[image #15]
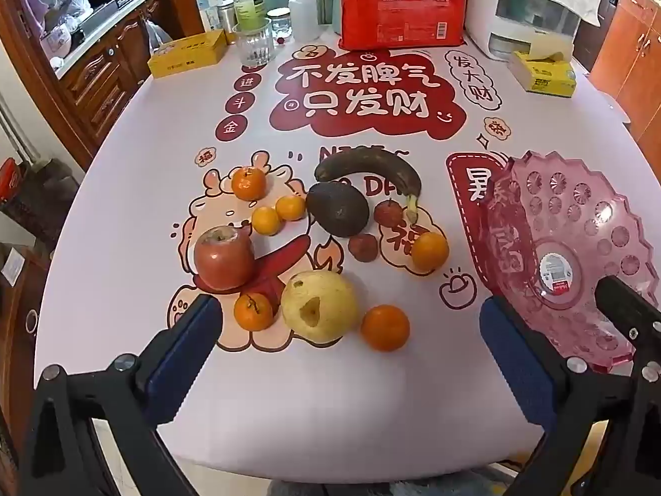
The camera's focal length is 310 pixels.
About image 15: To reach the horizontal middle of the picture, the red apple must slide right.
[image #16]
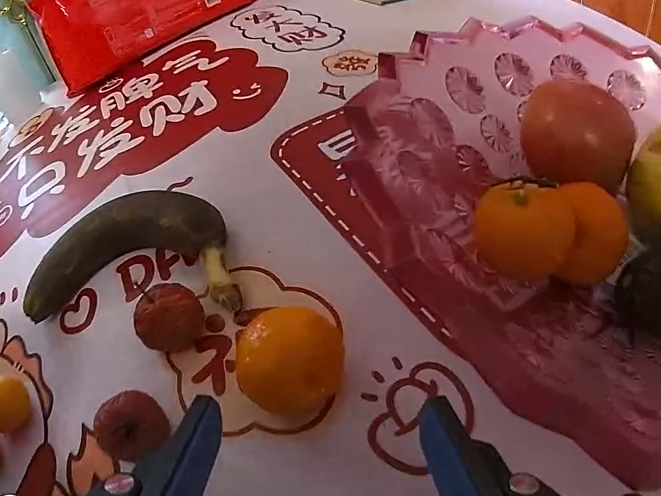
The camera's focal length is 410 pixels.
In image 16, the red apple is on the right.
